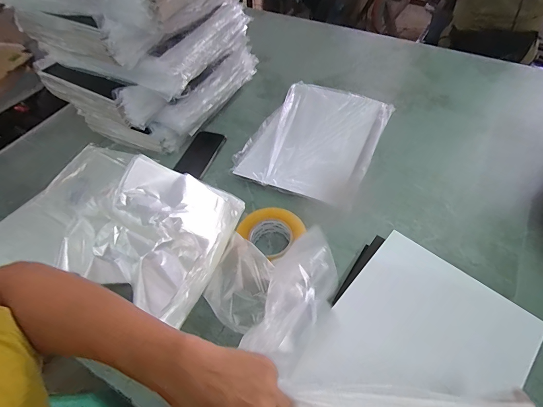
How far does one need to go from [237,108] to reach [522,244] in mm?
750

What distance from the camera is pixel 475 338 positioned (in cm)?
44.5

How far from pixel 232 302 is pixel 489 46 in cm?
135.3

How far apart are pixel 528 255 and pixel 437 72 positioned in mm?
605

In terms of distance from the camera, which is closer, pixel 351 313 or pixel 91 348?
pixel 91 348

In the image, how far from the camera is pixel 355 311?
48.3 centimetres

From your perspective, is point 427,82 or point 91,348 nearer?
point 91,348

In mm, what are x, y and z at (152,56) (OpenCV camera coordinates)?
(-239, -297, 648)

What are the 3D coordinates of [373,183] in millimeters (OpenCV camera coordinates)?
(229, -45, 693)

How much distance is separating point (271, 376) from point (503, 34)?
141.7 cm

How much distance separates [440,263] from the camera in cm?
52.4

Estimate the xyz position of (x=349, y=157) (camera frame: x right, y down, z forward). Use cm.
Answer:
(18.9, -10.9, 74.6)

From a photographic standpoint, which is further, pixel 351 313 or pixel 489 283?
pixel 489 283

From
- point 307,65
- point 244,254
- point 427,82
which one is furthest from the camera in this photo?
point 307,65

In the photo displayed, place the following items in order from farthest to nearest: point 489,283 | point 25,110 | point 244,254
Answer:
1. point 25,110
2. point 489,283
3. point 244,254

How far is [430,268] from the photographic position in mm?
519

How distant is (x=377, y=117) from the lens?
81.0 cm

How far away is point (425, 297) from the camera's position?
49.4cm

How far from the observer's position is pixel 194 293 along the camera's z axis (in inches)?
23.04

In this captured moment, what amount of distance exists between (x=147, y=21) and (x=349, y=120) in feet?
1.660

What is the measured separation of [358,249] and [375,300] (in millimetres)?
126

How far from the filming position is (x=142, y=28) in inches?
23.38

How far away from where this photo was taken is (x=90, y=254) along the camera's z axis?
0.541m
